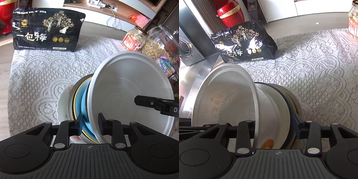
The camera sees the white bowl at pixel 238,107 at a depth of 0.158 m.
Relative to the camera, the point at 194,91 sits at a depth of 1.304 m.
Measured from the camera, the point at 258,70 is 0.415 m away.
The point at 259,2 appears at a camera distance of 1.259 m.
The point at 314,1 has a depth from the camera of 1.136 m.
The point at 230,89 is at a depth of 0.155 m.
